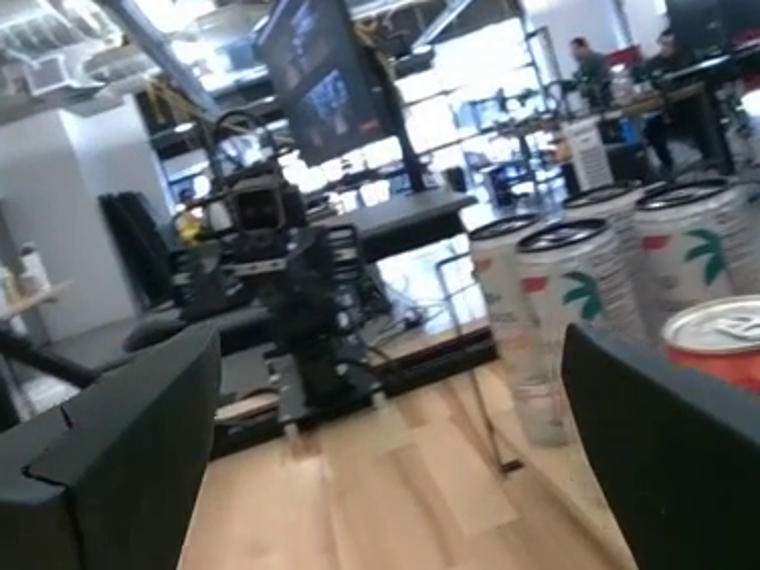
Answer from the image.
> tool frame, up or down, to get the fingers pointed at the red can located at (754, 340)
Down
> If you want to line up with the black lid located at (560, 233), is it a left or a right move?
Right
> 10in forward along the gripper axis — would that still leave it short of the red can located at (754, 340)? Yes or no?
No
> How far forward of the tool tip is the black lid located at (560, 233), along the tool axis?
~0.257m
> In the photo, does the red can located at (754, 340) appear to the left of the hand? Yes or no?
No
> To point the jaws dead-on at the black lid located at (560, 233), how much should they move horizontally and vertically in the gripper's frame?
Right 0.114m, down 0.076m
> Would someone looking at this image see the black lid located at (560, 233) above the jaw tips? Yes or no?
Yes
